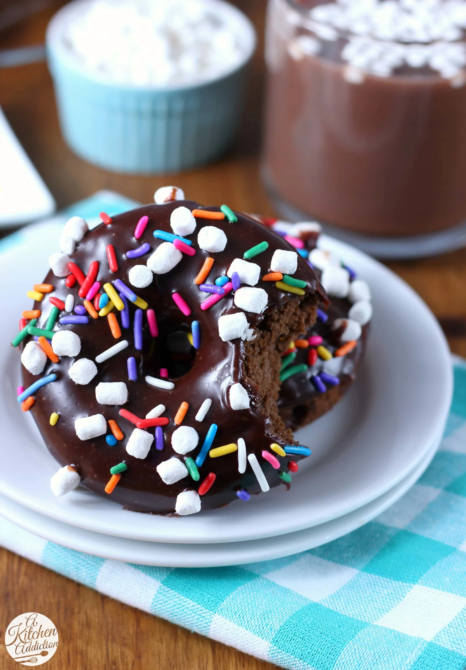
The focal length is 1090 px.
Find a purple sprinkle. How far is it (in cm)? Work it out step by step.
Pixel: (138, 330)
Opposite edges: (138, 309), (138, 350)
Size in the image = 350 - 309 = 41 px
Actual size ~ 1.0 cm
Depth = focal length * actual size / size in the image = 1090 * 1.0 / 41 = 26.6 cm
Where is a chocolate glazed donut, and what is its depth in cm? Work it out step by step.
Pixel: (181, 366)
Opposite edges: (130, 508), (226, 219)
Size in the image = sqrt((226 - 130)**2 + (508 - 219)**2) = 305 px
Actual size ~ 7.4 cm
Depth = focal length * actual size / size in the image = 1090 * 7.4 / 305 = 26.4 cm
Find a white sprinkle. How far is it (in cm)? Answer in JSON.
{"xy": [258, 472], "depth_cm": 25.8}
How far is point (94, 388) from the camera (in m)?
0.265
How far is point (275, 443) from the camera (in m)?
0.259
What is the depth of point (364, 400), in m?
0.312
